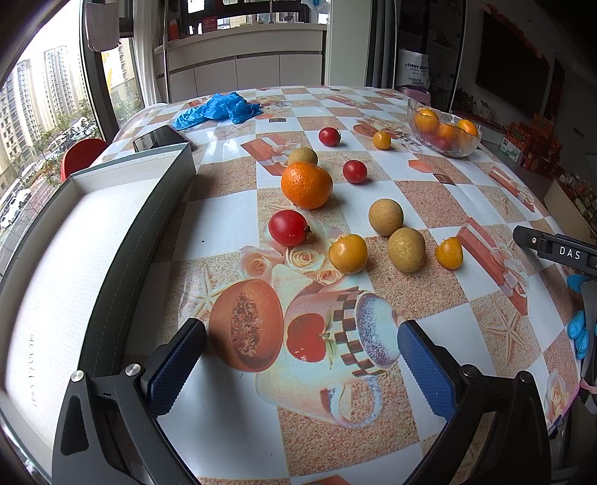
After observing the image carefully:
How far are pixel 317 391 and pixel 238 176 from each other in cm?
18.8

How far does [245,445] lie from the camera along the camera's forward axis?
0.077m

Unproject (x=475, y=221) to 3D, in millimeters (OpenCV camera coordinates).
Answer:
(169, -33, 174)

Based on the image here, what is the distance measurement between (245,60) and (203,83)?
32.1 cm

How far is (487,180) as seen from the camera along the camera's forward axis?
0.229 meters

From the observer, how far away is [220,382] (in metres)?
0.096

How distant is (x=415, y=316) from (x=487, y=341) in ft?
0.188

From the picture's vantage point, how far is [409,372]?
0.098m

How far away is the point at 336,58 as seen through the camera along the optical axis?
105.8 cm

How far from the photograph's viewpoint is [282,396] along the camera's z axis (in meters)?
0.093

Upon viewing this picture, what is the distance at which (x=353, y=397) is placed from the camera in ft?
0.303

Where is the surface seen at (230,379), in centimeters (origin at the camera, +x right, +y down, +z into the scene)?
(-3.4, 6.1, 9.7)

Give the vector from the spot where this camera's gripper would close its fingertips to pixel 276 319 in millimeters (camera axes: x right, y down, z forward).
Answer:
(-13, 0, -12)

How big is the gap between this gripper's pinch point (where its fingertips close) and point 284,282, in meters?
0.021

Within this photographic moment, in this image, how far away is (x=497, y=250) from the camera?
15.1cm

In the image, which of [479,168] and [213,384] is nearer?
[213,384]

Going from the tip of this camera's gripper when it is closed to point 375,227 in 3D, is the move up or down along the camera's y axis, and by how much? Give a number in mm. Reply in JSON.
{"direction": "up", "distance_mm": 54}

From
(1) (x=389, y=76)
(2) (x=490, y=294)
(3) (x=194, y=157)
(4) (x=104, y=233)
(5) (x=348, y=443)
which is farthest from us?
(1) (x=389, y=76)

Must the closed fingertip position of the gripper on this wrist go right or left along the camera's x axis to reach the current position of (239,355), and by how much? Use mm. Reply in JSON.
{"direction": "left", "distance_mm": 31}

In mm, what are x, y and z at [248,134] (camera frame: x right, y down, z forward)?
(-70, -161, 271)

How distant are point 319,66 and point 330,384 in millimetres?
1729

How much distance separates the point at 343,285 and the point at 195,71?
169.1 cm

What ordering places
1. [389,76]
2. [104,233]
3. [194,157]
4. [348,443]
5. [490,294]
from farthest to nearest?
1. [389,76]
2. [194,157]
3. [104,233]
4. [490,294]
5. [348,443]

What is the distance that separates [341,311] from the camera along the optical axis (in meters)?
0.122

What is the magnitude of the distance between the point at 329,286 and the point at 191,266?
0.293 feet

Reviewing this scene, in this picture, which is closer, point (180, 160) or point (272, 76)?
point (180, 160)

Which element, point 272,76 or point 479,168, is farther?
point 272,76
